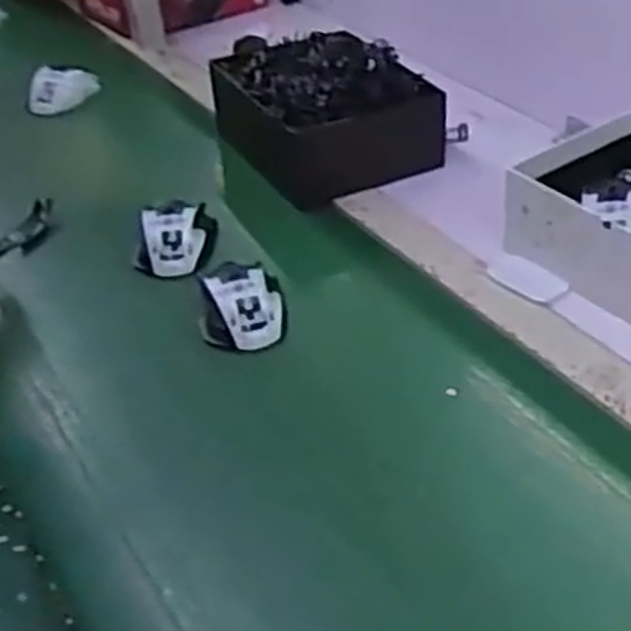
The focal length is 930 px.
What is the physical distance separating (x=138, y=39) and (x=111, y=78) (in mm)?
81

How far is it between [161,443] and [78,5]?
0.973m

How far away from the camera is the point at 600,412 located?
0.682 meters

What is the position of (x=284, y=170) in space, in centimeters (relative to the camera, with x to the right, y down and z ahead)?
(-3.1, -15.0, 97.1)

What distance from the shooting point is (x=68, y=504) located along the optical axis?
67.6 cm

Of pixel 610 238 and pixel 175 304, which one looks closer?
pixel 610 238

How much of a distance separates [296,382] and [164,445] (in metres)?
0.117

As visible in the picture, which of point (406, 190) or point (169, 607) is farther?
point (406, 190)

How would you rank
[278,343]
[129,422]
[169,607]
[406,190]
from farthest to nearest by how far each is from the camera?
[406,190]
[278,343]
[129,422]
[169,607]

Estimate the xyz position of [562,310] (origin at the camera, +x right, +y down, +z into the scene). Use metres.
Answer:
(0.213, -0.005, 0.792)

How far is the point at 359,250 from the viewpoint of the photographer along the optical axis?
3.064ft

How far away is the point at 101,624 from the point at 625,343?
45.1cm

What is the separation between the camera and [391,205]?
96.2 cm

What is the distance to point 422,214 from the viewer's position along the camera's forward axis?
38.10 inches

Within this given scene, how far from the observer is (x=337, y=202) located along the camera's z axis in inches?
37.74

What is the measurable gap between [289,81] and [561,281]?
1.245ft

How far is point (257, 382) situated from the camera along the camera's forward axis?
2.460 feet

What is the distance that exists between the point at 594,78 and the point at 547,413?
131.3 centimetres

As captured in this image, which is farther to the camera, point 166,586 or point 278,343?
point 278,343

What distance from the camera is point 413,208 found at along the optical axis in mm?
968

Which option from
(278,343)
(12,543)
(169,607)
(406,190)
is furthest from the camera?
(406,190)

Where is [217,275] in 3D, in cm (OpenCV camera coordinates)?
(-8.5, -3.4, 81.5)

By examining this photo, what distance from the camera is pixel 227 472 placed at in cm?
69.5
